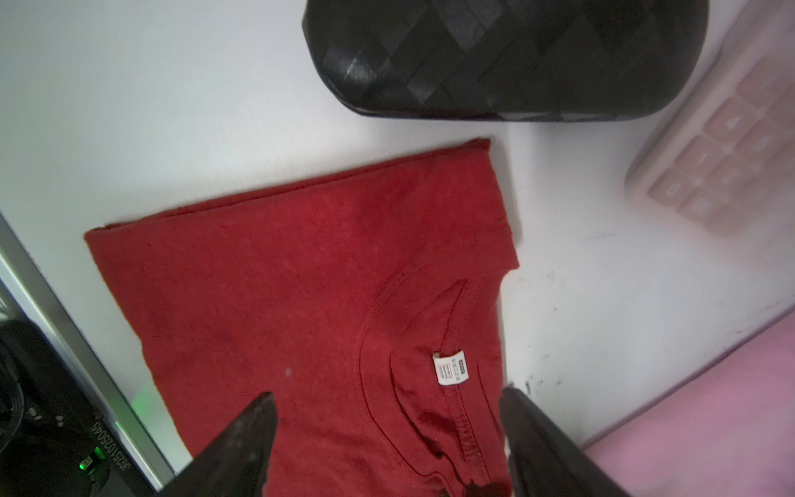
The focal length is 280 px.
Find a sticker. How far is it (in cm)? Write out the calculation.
Pixel: (451, 366)
Edges: (436, 371), (465, 365)
Size in the image = √((465 − 436)² + (371 − 365)²) = 30 px
Physical size ≈ 2.0 cm
Depth = focal length × physical size / size in the image = 280 × 2.0 / 30 = 18.7 cm
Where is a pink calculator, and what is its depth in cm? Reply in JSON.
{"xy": [713, 180], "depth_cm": 14.6}
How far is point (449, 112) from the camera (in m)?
0.119
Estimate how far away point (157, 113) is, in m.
0.139
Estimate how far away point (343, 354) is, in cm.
17.5
